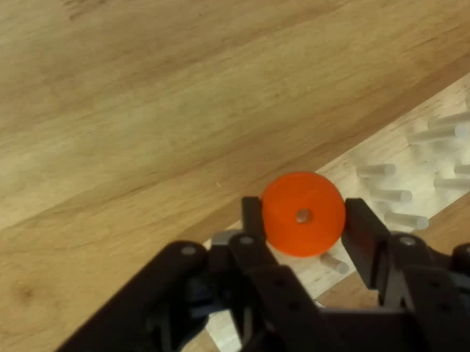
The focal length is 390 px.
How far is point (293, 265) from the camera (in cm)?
19.2
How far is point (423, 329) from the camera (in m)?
0.080
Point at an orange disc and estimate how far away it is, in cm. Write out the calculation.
Location: (283, 235)
Opposite edges: (301, 171), (305, 256)
Apparent size = sqrt((305 - 301)^2 + (256 - 171)^2) = 85 px
True size ≈ 3.6 cm
Depth = focal length * true size / apparent size = 390 * 3.6 / 85 = 16.5 cm
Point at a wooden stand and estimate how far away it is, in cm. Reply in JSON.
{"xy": [421, 161], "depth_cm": 20.3}
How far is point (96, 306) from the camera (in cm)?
18.8
